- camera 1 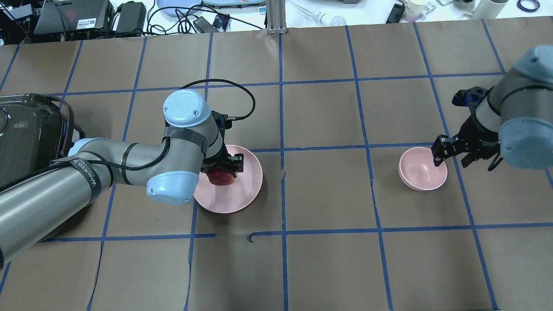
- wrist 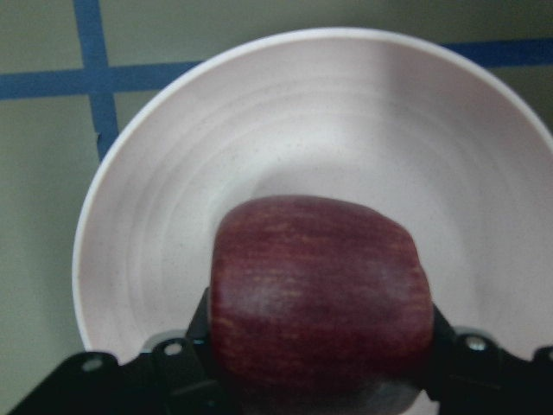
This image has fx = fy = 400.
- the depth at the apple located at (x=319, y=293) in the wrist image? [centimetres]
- approx. 10.8 cm
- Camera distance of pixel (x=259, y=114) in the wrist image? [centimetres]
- approx. 15.6 cm
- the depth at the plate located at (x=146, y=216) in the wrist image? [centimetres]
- approx. 16.4 cm
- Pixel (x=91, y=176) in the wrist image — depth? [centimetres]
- approx. 17.3 cm
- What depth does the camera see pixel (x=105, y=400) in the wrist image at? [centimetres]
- approx. 9.6 cm
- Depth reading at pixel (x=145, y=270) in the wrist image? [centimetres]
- approx. 17.4 cm
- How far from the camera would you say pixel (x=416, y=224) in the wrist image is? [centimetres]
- approx. 17.4 cm
